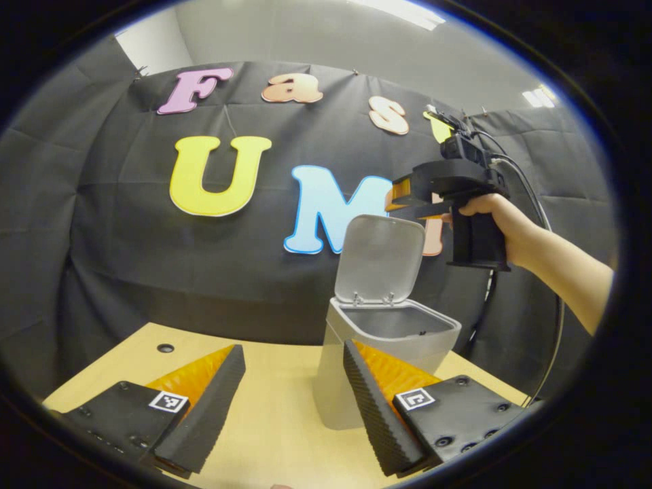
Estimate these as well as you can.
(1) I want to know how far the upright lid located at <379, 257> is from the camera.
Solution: Approximately 48.7cm.
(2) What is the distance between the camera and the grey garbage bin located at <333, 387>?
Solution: Approximately 34.3cm.
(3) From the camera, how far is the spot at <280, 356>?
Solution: Approximately 63.3cm.
